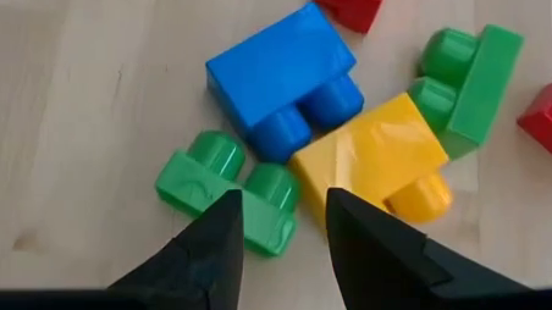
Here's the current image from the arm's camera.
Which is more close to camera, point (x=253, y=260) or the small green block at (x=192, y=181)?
the small green block at (x=192, y=181)
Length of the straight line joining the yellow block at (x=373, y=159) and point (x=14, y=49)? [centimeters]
19.7 centimeters
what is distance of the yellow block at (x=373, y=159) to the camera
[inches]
7.3 inches
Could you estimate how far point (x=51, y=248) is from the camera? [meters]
0.187 meters
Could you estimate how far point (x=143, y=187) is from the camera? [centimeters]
19.9 centimeters
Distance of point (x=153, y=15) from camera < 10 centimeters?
no
